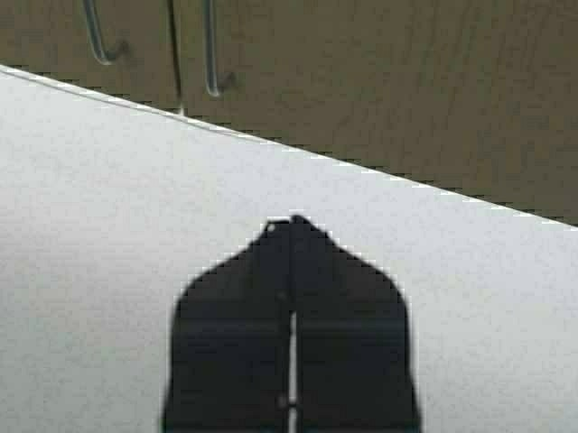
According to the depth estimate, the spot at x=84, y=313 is 59cm from the camera.
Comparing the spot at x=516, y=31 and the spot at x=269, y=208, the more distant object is the spot at x=269, y=208.
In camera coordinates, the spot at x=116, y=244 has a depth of 65cm.
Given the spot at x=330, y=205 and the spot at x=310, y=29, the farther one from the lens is the spot at x=330, y=205.
